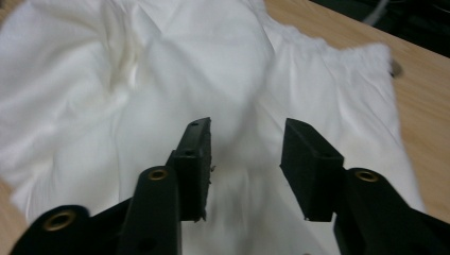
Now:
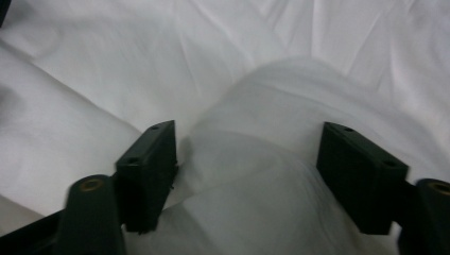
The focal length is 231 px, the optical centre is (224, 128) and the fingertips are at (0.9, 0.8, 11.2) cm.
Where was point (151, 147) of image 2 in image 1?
[200, 141]
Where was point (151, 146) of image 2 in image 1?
[199, 140]
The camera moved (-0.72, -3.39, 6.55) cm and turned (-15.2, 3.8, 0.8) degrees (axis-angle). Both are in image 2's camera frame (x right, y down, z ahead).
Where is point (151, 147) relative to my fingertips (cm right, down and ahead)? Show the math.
In image 1: (200, 141)
Lens distortion: small
With the camera's turn undone = (200, 141) rotated by (15.2, -3.8, -0.8) degrees = (183, 79)
Shift in y = 79 − 147 = -68 px
Pixels from centre = 79 − 128 = -49 px
Depth = (focal length × move down − pixels from centre × move ahead) ÷ shift = (231 × (-3.39) − (-49) × 6.55) ÷ (-68) = (-783.09 − (-320.95)) ÷ (-68) = -462.14 ÷ (-68) = 6.8 cm
Right of the camera = (x − centre x) × depth ÷ focal length = (151 − 224) × 6.8 ÷ 231 = -2.1 cm
Down from the camera = (y − centre y) × depth ÷ focal length = (147 − 128) × 6.8 ÷ 231 = 0.6 cm
From the fingertips = (right, down, depth) − fingertips = (-2.1, 0.6, 6.8) − (0.9, 0.8, 11.2) = (-3.0, -0.2, -4.4) cm
If I closed now, would that point be between the fingertips? maybe
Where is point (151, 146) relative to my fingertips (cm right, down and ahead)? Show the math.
In image 1: (199, 140)
Lens distortion: small
With the camera's turn undone = (199, 140) rotated by (15.2, -3.8, -0.8) degrees = (182, 78)
Shift in y = 78 − 146 = -68 px
Pixels from centre = 78 − 128 = -50 px
Depth = (focal length × move down − pixels from centre × move ahead) ÷ shift = (231 × (-3.39) − (-50) × 6.55) ÷ (-68) = (-783.09 − (-327.5)) ÷ (-68) = -455.59 ÷ (-68) = 6.7 cm
Right of the camera = (x − centre x) × depth ÷ focal length = (151 − 224) × 6.7 ÷ 231 = -2.1 cm
Down from the camera = (y − centre y) × depth ÷ focal length = (146 − 128) × 6.7 ÷ 231 = 0.5 cm
From the fingertips = (right, down, depth) − fingertips = (-2.1, 0.5, 6.7) − (0.9, 0.8, 11.2) = (-3.0, -0.3, -4.5) cm
If I closed now, would that point be between the fingertips? maybe
